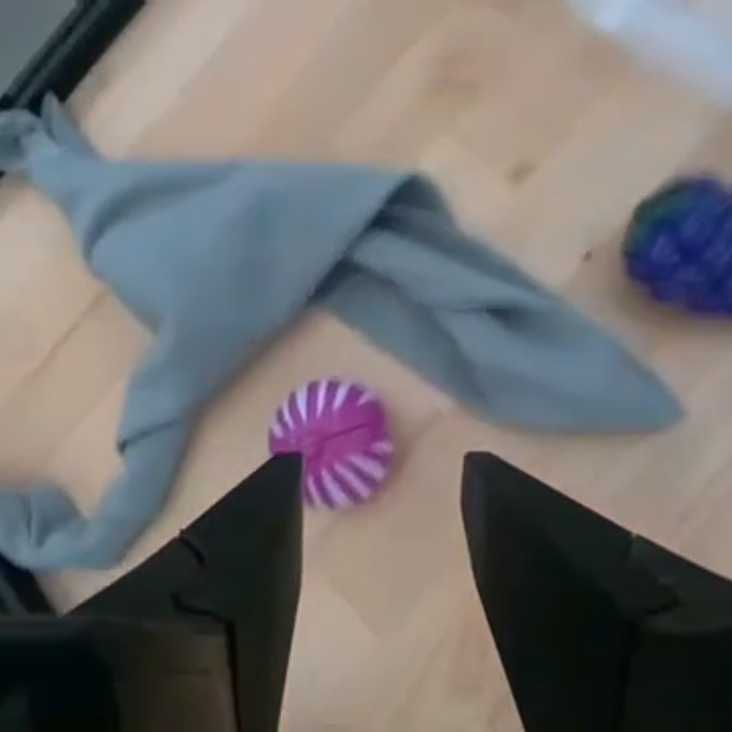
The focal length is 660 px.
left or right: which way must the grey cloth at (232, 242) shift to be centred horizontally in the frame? right
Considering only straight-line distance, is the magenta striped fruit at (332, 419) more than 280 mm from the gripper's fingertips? no
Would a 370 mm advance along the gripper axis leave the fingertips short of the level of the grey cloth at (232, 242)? no
